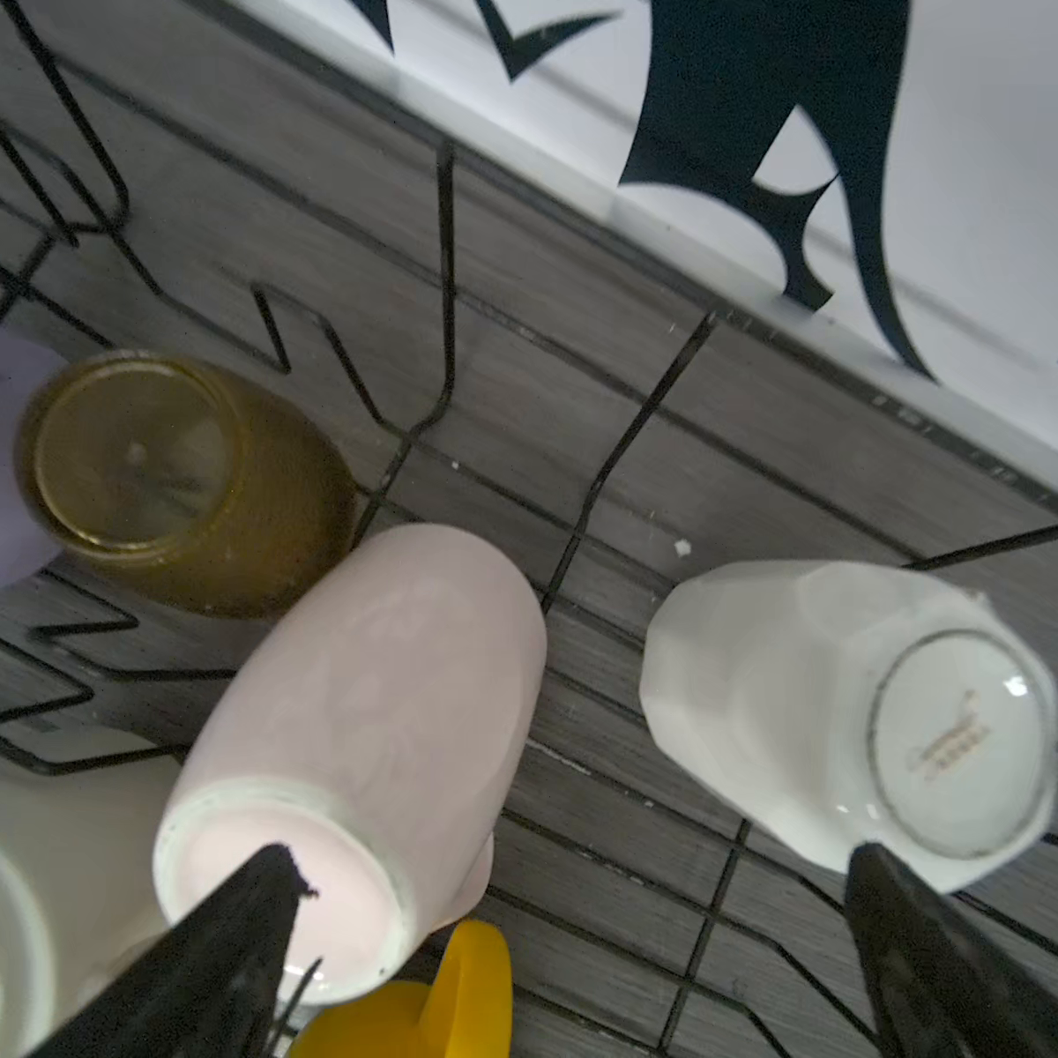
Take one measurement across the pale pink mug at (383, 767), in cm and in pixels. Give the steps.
Real size ≈ 6.3 cm
Endpoints: (234, 681), (491, 829)
Size in pixels = √((491 − 234)² + (829 − 681)²) = 297 px
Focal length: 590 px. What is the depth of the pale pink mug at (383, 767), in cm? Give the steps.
Distance from the camera = focal length × real size ÷ size in pixels = 590 × 6.3 ÷ 297 = 12.5 cm
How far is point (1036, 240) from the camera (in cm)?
23.4
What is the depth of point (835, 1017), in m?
0.257
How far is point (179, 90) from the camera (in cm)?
25.7
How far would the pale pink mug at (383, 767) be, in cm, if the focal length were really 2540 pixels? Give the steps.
Distance from the camera = focal length × real size ÷ size in pixels = 2540 × 6.3 ÷ 297 = 53.9 cm
